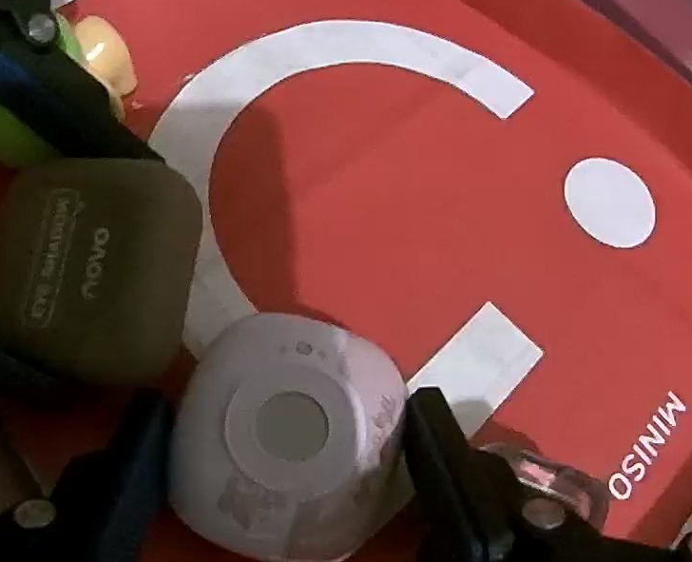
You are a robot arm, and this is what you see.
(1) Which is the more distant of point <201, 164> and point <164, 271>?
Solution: Point <201, 164> is the farther one.
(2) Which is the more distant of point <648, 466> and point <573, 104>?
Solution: Point <573, 104> is the farther one.
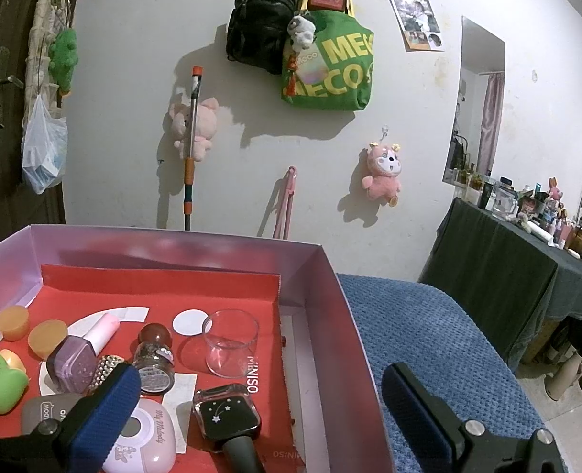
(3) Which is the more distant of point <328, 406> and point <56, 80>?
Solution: Point <56, 80> is the farther one.
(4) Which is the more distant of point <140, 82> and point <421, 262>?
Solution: Point <421, 262> is the farther one.
